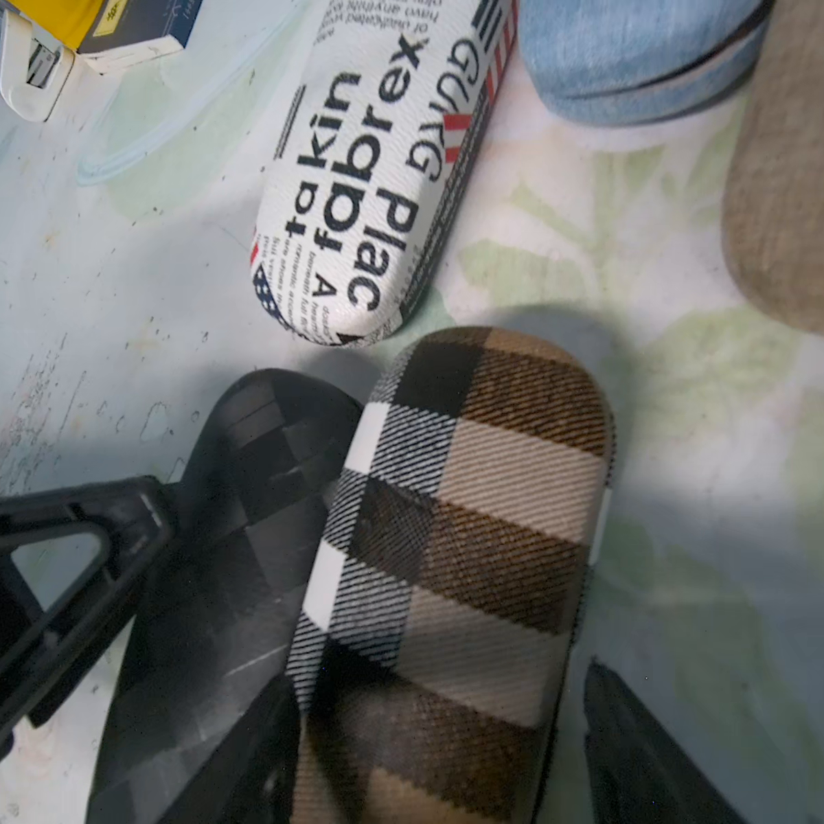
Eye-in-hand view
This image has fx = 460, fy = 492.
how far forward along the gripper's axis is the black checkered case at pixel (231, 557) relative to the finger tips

~0.033 metres

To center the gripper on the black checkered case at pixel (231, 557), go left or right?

left

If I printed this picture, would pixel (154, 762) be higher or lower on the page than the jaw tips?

lower

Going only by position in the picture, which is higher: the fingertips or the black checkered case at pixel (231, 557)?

the black checkered case at pixel (231, 557)

